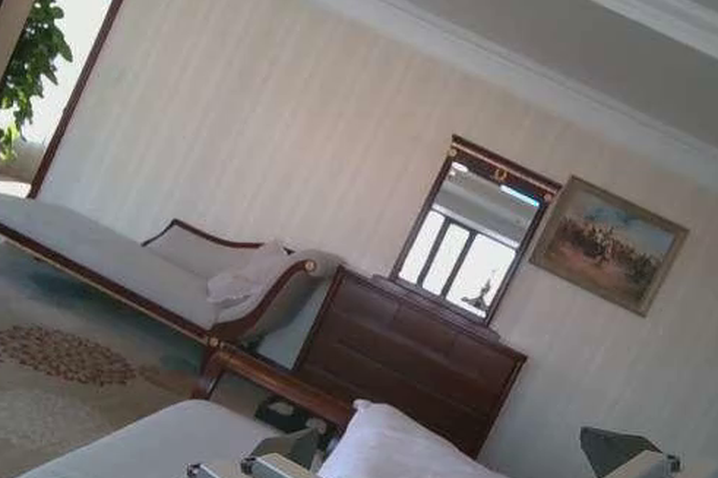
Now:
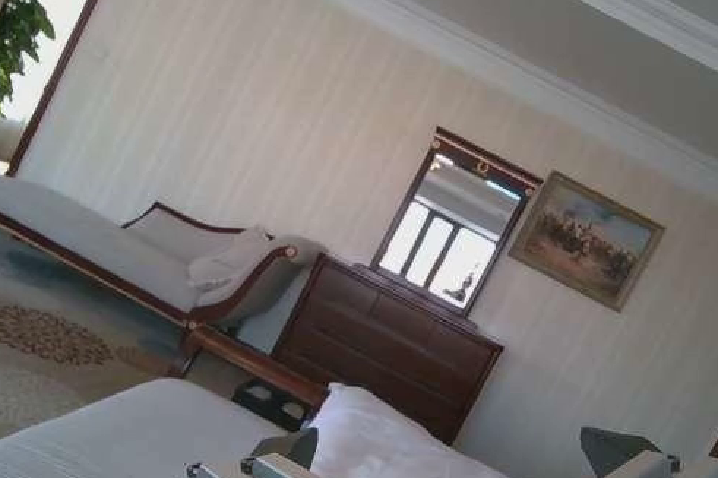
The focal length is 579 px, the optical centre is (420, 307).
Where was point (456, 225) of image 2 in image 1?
[472, 232]
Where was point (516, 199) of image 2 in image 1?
[534, 205]
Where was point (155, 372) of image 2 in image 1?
[178, 391]
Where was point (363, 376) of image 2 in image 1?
[384, 388]
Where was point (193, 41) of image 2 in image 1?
[208, 59]
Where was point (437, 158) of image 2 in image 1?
[453, 166]
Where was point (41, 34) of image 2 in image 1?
[59, 57]
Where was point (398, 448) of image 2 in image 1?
[428, 468]
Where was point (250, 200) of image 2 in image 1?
[268, 215]
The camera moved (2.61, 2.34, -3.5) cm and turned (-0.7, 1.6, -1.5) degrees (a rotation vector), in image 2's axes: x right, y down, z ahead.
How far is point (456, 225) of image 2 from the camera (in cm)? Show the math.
Same point in image 1: (472, 232)
Lens distortion: small
Corrected for the turn = (472, 232) rotated by (0.7, -1.6, 1.5) degrees = (458, 226)
Disparity in x = 458 - 456 = 2 px, too small to triangulate
Depth by eye ≈ 364.3 cm
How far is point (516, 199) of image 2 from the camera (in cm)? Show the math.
Same point in image 1: (534, 205)
Lens distortion: small
Corrected for the turn = (534, 205) rotated by (0.7, -1.6, 1.5) degrees = (520, 201)
Disparity in x = 520 - 516 = 4 px, too small to triangulate
Depth by eye ≈ 362.4 cm
